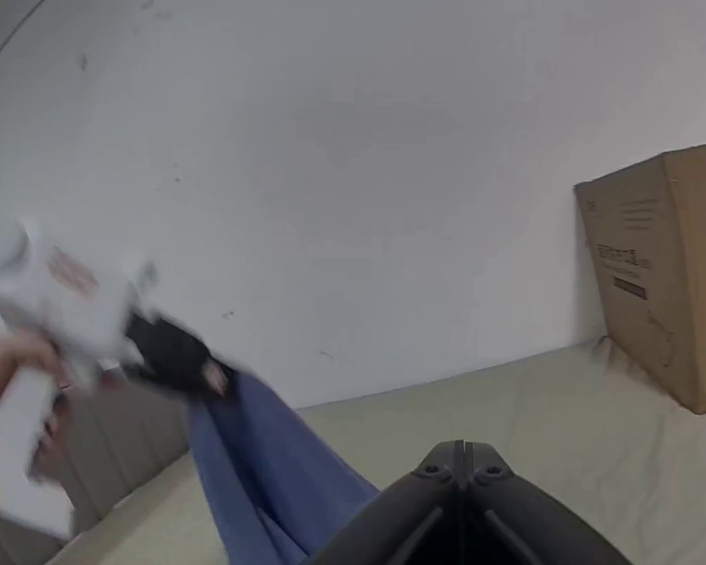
larger camera distance the spot at pixel (563,256) or the spot at pixel (206,142) = the spot at pixel (206,142)
the spot at pixel (701,80) distance from lens = 0.86 m
real distance the spot at pixel (206,142) to the spot at pixel (563,256) = 1.32 m
camera-nearest of the spot at pixel (276,276) and the spot at pixel (354,435) = the spot at pixel (354,435)
the spot at pixel (399,122) range from camera = 1.18 m
